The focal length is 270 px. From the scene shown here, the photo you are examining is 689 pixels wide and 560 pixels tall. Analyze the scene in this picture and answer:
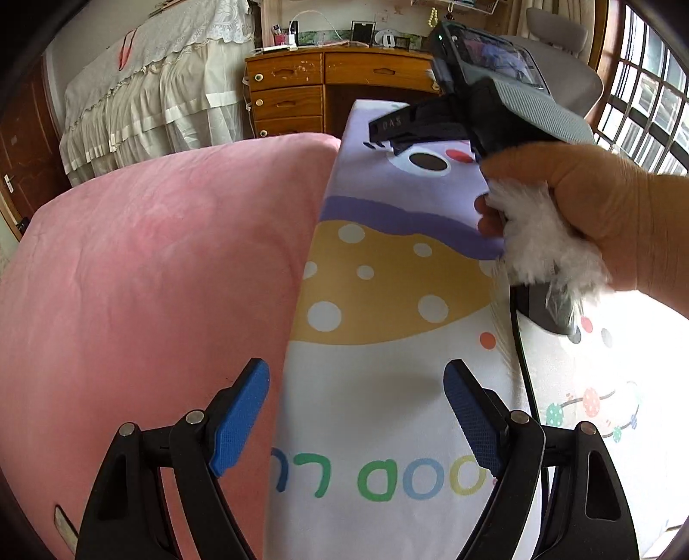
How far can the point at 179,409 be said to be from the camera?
256 mm

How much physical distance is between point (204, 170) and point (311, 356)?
60.5 centimetres

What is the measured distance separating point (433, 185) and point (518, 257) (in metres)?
0.12

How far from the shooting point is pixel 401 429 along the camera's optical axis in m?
0.12

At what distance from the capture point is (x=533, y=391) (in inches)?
4.77

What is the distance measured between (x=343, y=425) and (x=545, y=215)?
0.15 metres

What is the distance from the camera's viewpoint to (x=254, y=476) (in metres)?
0.23

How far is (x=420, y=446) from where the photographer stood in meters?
0.11

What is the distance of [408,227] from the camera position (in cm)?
18.7

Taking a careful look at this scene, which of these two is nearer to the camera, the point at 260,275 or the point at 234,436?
the point at 234,436

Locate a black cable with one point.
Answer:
[522, 358]

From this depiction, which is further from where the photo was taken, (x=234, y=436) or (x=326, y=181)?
(x=326, y=181)

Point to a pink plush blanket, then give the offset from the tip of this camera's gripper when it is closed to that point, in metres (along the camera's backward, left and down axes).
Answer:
(151, 267), offset (-0.236, 0.346, -0.083)

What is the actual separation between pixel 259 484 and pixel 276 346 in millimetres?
167

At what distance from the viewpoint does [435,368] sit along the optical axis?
5.19 inches

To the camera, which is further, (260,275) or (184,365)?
(260,275)

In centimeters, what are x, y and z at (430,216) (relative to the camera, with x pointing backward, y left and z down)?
(-19.4, -6.4, -6.1)

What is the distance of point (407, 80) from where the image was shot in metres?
0.88

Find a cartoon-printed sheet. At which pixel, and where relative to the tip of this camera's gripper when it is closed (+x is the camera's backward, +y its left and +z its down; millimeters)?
[388, 388], offset (4, -20, 12)

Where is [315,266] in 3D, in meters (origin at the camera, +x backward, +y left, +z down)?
(-0.167, 0.022, -0.018)
